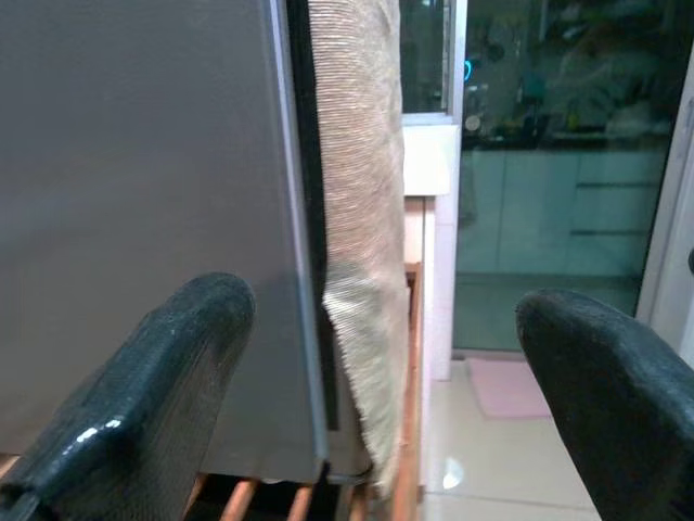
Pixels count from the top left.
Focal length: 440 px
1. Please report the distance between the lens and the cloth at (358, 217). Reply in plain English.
It's 25.9 centimetres away.
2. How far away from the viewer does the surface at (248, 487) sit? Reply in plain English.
Somewhere near 34.6 centimetres.
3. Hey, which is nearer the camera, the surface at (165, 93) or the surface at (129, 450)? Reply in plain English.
The nearer one is the surface at (129, 450).
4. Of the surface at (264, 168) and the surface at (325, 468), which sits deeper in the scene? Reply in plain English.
The surface at (325, 468), by depth.
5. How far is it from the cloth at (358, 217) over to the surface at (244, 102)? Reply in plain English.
approx 8.9 centimetres
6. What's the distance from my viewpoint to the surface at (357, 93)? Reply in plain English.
About 23.6 centimetres from the camera.
